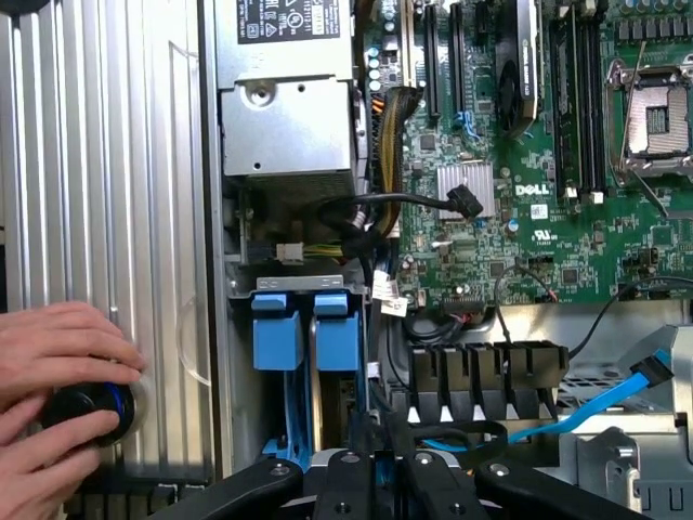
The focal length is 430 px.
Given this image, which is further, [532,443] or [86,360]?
[86,360]

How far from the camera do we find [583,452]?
10.08 inches

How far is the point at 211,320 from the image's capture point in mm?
205

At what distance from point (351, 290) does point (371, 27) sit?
0.247 metres

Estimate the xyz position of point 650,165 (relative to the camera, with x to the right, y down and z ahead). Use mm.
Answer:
(242, -79, 335)

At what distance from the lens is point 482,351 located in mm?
274

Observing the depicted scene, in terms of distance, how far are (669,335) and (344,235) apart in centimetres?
23.2

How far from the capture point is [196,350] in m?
0.384

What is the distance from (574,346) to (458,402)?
0.151 metres

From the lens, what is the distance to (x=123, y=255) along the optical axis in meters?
0.388

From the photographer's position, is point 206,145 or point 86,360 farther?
point 86,360

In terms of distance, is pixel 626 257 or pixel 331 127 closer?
pixel 331 127

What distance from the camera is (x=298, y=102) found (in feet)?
0.679

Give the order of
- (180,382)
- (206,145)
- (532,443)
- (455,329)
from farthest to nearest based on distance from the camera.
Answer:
(180,382), (455,329), (532,443), (206,145)

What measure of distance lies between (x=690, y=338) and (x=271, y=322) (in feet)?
0.834

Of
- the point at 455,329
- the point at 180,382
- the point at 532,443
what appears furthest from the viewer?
the point at 180,382

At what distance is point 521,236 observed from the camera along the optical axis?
346mm

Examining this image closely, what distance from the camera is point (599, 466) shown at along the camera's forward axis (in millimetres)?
239

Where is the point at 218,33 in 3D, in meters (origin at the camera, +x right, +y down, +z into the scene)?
(-0.062, -0.114, 0.207)

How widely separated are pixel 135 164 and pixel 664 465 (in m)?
0.464

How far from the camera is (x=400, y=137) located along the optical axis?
0.269m

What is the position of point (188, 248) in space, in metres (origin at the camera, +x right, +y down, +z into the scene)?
(-0.142, -0.015, 0.386)

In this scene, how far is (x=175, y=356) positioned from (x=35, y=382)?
4.14 inches
